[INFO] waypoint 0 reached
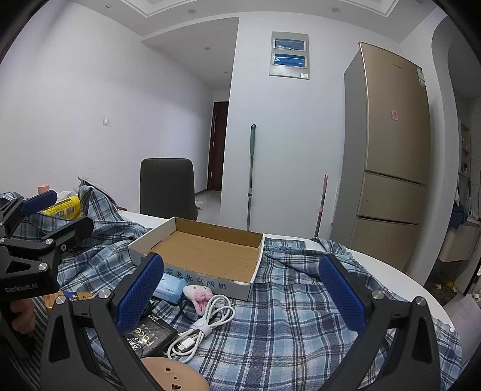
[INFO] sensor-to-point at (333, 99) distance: 117 cm
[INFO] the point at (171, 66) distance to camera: 217 cm
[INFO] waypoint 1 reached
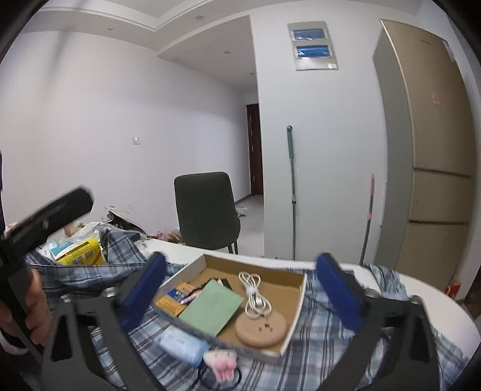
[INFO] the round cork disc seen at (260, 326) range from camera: 24 cm
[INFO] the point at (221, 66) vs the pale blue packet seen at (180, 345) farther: the point at (221, 66)
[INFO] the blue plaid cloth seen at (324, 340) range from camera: 20 cm
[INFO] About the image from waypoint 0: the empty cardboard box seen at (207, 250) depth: 41 cm
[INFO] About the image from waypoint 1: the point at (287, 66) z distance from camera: 111 cm
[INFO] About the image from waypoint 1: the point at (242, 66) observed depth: 242 cm
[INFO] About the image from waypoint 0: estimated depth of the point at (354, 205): 95 cm
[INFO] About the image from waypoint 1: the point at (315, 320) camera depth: 25 cm
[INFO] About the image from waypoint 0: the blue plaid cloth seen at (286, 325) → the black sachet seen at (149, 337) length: 18 cm
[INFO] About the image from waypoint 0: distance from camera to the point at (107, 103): 136 cm
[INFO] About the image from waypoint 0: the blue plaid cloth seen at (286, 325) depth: 21 cm
